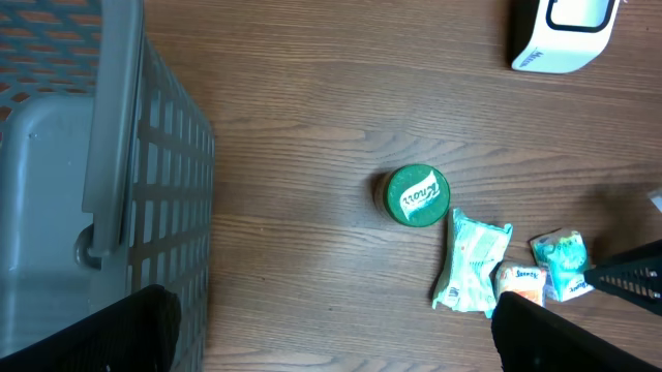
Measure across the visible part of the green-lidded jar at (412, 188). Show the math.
Actual size ≈ 6.1 cm
Opposite edges: (412, 164), (412, 225)
Apparent size = 225 − 164 = 61 px
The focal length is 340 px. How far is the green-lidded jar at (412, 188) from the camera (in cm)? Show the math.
Depth = focal length × actual size / apparent size = 340 × 6.1 / 61 = 34.0 cm
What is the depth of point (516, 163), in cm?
43.2
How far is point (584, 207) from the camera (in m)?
0.432
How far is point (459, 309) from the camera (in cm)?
40.0
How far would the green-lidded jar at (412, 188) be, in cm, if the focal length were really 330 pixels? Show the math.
Depth = focal length × actual size / apparent size = 330 × 6.1 / 61 = 33.0 cm
